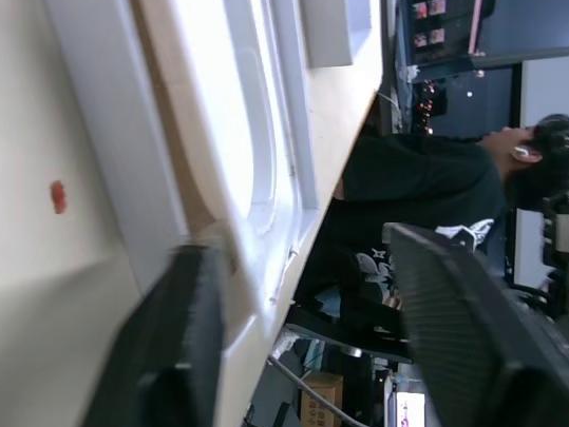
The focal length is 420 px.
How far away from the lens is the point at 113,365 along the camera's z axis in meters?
0.062

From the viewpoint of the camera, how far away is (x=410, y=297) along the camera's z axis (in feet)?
0.303

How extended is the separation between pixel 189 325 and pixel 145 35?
0.053 metres

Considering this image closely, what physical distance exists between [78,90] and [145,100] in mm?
13

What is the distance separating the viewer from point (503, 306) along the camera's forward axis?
0.225ft

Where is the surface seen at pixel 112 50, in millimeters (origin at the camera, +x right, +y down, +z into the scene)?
(-32, -30, 75)

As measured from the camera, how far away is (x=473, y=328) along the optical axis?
0.067 metres

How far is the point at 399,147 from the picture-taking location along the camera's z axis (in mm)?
935

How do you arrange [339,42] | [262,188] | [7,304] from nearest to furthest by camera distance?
[7,304]
[262,188]
[339,42]

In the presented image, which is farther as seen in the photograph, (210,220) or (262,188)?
(262,188)

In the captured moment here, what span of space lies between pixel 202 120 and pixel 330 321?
95.6 cm

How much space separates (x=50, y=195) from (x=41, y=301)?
21 millimetres

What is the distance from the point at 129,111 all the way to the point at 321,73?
0.249m

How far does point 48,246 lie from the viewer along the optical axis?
80 mm

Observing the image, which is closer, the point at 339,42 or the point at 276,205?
the point at 276,205

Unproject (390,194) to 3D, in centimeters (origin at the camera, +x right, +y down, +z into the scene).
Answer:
(23.1, -4.2, 93.2)

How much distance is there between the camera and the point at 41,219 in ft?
0.258

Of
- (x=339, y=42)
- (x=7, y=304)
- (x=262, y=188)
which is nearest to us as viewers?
(x=7, y=304)

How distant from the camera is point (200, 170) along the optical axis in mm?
91

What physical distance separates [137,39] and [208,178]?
3.2 cm

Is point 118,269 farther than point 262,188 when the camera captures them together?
No

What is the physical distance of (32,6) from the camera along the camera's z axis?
74mm

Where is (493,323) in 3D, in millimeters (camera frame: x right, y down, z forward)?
(32, 17, 66)
